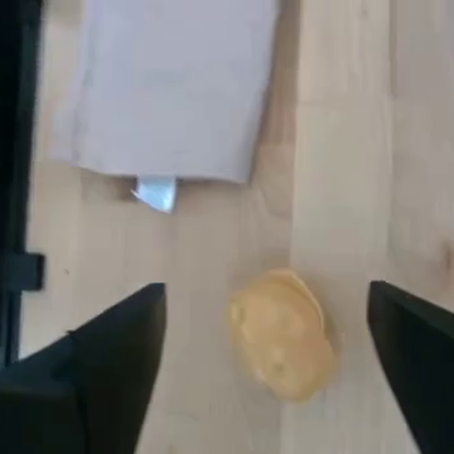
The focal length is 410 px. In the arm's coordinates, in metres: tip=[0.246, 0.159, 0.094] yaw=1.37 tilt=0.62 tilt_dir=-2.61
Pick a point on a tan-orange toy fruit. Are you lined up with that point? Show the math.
Tan-orange toy fruit: at (276, 310)
Where the gripper would land, going straight down: (335, 283)
Offset right in the image: about -0.021 m
Offset up in the image: about -0.011 m
Image right, in the arm's axes = (cos(yaw), sin(yaw)) = (cos(1.37), sin(1.37)) = (0.199, 0.980)
Image up, in the arm's axes = (-sin(yaw), cos(yaw)) = (-0.980, 0.199)
Move = offset right * image right + offset up * image up = -0.021 * (0.199, 0.980) + (-0.011) * (-0.980, 0.199) = (0.007, -0.023) m
Target = tip + move = (0.246, 0.159) + (0.007, -0.023) = (0.253, 0.136) m
Length of the move = sqrt(0.007^2 + (-0.023)^2) = 0.024 m
Lined up (within 0.02 m)? 0.024 >= 0.02, so no
